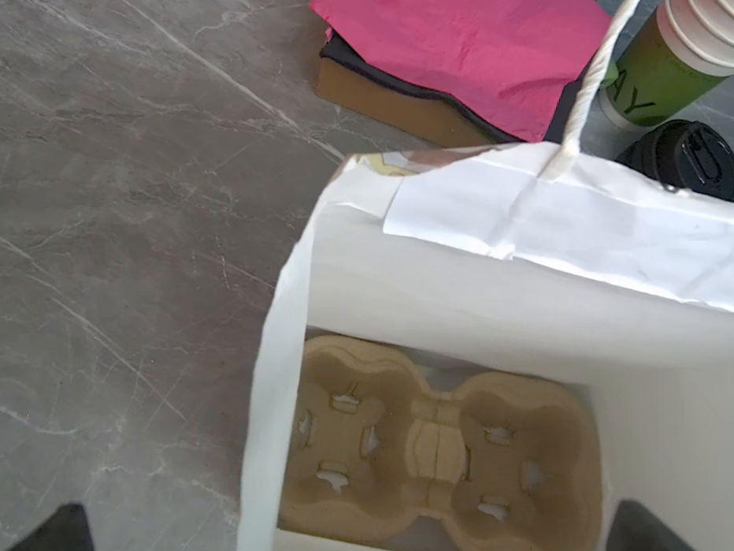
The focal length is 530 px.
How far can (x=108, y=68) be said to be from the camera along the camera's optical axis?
411mm

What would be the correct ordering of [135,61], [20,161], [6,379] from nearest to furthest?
1. [6,379]
2. [20,161]
3. [135,61]

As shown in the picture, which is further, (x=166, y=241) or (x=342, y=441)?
(x=166, y=241)

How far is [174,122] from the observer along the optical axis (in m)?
0.41

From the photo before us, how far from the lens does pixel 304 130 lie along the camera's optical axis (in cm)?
43.2

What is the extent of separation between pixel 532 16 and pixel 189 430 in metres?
0.41

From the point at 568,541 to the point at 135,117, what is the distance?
0.41 meters

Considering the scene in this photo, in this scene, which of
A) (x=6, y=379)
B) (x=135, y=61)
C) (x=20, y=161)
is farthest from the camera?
(x=135, y=61)

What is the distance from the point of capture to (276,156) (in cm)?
42.0

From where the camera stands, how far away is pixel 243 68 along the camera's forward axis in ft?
1.43

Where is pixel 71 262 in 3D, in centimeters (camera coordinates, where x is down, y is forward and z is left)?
(-1.0, 36.6, 20.8)

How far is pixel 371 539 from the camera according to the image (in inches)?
12.19

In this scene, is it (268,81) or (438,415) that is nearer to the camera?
(438,415)

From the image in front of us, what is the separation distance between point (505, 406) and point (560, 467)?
0.161 feet

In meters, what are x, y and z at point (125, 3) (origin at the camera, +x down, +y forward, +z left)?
(-0.218, 0.431, 0.208)

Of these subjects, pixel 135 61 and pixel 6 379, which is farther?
pixel 135 61

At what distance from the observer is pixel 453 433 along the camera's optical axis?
34.2cm

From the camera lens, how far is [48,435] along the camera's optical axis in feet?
1.10

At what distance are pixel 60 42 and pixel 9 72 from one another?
4.4cm

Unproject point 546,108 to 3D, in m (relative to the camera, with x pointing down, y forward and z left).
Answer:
(-0.125, 0.415, -0.141)

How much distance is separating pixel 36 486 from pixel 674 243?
360mm

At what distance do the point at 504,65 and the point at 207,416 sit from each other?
1.136ft

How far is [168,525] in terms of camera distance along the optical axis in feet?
1.10
